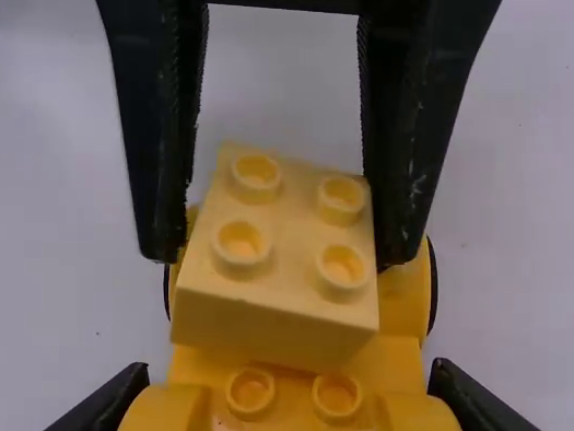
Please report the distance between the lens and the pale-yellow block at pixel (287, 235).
Roughly 7.6 cm.
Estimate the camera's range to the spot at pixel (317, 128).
Roughly 17.5 cm.
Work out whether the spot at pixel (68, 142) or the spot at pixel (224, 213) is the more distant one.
The spot at pixel (68, 142).
